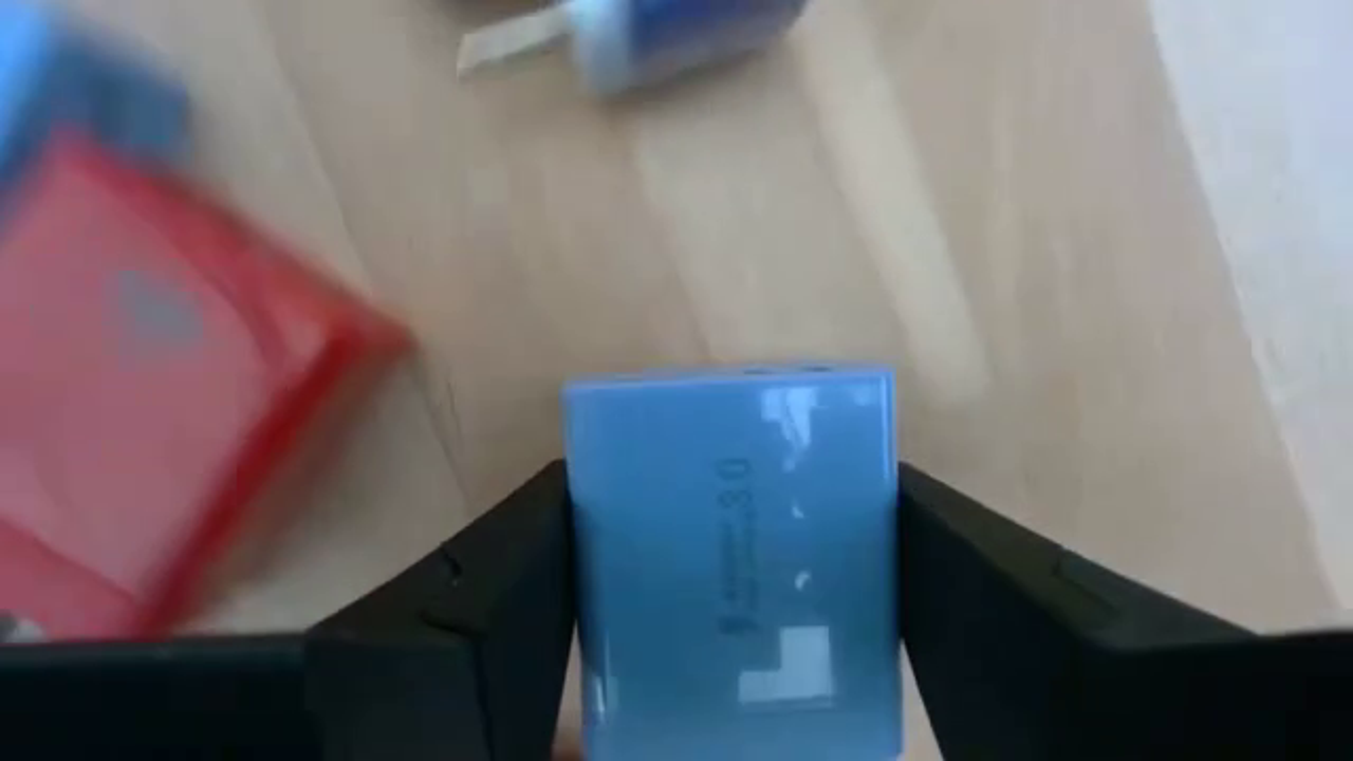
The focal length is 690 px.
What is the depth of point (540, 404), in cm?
11.9
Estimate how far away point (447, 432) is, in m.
0.119
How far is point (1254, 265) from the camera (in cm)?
12.4
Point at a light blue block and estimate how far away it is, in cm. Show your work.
Pixel: (730, 463)
Opposite edges: (577, 570), (894, 562)
Span in the image = √((894 - 577)² + (570 - 562)²) = 317 px
True span ≈ 4.1 cm
Depth = focal length · true span / span in the image = 690 · 4.1 / 317 = 8.9 cm
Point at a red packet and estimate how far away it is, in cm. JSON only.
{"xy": [191, 351], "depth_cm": 8.6}
